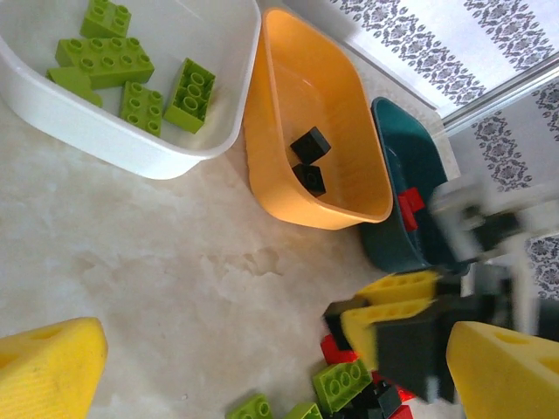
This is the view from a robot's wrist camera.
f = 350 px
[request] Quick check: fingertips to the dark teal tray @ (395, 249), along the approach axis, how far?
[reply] 25.6 cm in the pointing direction.
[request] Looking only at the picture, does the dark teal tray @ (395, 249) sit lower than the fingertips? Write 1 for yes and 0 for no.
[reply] 0.
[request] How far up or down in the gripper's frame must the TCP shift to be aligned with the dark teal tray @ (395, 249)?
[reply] In the gripper's own frame, the vertical correction needed to align with the dark teal tray @ (395, 249) is 13.2 cm down.
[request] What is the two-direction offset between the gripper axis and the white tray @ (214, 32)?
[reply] To center the white tray @ (214, 32) on the tool axis, the gripper moves 6.9 cm to the left and 8.5 cm up.
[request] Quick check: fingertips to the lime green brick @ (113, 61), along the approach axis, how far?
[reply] 21.5 cm in the pointing direction.
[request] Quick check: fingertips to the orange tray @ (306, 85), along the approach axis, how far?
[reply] 42.4 cm in the pointing direction.
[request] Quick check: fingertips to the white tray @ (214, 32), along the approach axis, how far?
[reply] 35.6 cm in the pointing direction.
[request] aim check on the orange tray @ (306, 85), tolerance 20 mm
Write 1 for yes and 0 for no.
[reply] 0
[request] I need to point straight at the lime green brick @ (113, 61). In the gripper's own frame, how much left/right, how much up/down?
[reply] The gripper should go 12.5 cm to the left and 6.1 cm up.
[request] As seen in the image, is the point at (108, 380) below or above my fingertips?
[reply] In the image, the point at (108, 380) is below the fingertips.
